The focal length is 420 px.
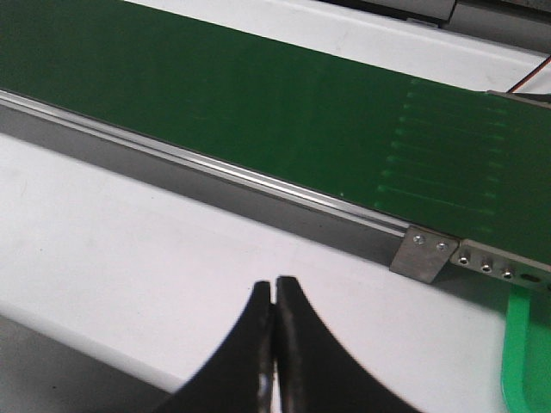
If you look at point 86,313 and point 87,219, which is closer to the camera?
point 86,313

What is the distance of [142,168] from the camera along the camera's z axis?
37.9 centimetres

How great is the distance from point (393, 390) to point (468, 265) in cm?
10.0

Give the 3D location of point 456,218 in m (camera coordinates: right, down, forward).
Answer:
(0.124, 0.015, 0.288)

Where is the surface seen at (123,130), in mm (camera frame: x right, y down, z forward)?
(-117, -52, 335)

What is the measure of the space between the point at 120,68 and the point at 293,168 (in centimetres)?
18.2

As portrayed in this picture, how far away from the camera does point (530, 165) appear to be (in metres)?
0.31

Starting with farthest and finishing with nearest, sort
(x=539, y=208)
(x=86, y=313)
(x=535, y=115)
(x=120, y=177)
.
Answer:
(x=120, y=177)
(x=535, y=115)
(x=86, y=313)
(x=539, y=208)

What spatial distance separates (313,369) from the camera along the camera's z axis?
0.07 meters

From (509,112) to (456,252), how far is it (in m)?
0.14

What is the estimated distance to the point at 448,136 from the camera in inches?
12.95

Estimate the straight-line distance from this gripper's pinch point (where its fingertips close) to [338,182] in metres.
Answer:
0.20

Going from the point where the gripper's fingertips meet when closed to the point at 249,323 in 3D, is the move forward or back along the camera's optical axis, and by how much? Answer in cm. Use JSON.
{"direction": "back", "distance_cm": 2.9}

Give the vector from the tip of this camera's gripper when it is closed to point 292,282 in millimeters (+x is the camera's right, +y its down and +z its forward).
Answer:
(2, -9, -6)

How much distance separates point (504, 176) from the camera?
308 mm

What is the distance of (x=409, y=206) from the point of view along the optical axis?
294 millimetres

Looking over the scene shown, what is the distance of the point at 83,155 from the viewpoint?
0.40 meters

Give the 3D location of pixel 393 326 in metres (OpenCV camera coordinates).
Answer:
(0.090, 0.097, 0.318)

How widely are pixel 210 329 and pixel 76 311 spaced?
0.10 metres

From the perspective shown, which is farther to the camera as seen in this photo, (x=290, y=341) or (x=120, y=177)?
(x=120, y=177)

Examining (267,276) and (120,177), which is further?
(120,177)

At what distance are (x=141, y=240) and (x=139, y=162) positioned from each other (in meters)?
0.07

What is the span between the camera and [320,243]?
1.162 ft

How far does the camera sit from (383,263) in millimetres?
344

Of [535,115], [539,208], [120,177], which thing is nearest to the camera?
[539,208]

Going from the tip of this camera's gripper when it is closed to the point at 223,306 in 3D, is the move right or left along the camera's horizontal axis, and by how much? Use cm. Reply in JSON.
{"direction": "left", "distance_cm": 4.1}

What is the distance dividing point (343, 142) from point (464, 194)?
3.69 inches
